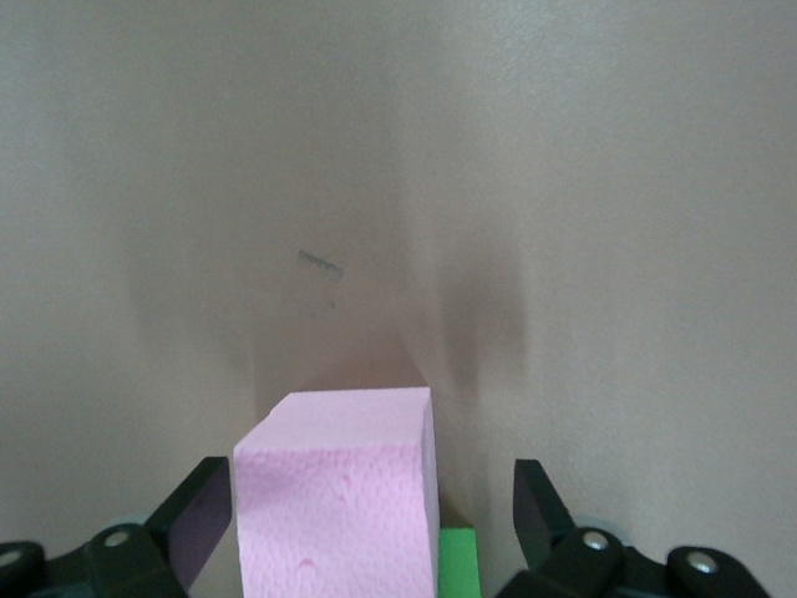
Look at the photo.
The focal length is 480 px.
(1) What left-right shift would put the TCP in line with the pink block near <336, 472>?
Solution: left 0.9 centimeters
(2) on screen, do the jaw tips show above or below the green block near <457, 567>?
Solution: above
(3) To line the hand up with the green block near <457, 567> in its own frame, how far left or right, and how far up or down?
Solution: right 3.1 centimeters, down 4.0 centimeters
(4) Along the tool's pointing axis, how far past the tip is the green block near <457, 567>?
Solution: 1.6 centimeters
